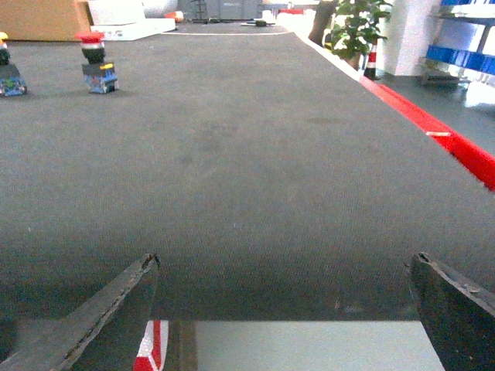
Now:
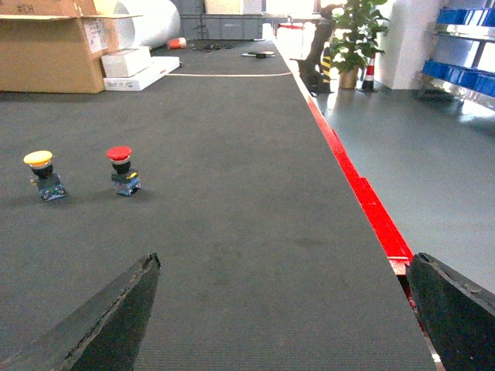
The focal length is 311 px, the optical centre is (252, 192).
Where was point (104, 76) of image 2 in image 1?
[91, 23]
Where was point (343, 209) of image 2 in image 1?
[361, 103]
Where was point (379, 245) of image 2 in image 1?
[411, 123]
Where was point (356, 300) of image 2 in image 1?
[390, 162]
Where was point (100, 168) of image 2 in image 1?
[75, 78]
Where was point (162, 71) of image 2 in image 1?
[156, 28]
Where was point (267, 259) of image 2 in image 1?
[271, 132]
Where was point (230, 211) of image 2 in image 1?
[225, 103]
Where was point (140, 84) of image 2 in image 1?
[131, 35]
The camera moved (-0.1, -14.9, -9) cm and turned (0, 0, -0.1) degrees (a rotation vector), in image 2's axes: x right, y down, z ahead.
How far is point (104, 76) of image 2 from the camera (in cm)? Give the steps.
Match in image 1: (91, 23)
Lens distortion: small
Without the rotation = (91, 23) rotated by (0, 0, 0.1) degrees = (91, 23)
Parallax in y = 23 − 76 = -53 px
Pixels from centre = 23 − 192 = -169 px
Depth = (focal length × move down − pixels from centre × move ahead) ÷ parallax = (311 × (-14.9) − (-169) × (-9)) ÷ (-53) = (-4633.9 − 1521) ÷ (-53) = -6154.9 ÷ (-53) = 116.1 cm
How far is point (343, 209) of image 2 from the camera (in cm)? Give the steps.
Match in image 1: (361, 103)
Lens distortion: small
Without the rotation = (361, 103) rotated by (0, 0, 0.1) degrees = (361, 103)
Parallax in y = 103 − 209 = -106 px
Pixels from centre = 103 − 192 = -89 px
Depth = (focal length × move down − pixels from centre × move ahead) ÷ parallax = (311 × (-14.9) − (-89) × (-9)) ÷ (-106) = (-4633.9 − 801) ÷ (-106) = -5434.9 ÷ (-106) = 51.3 cm
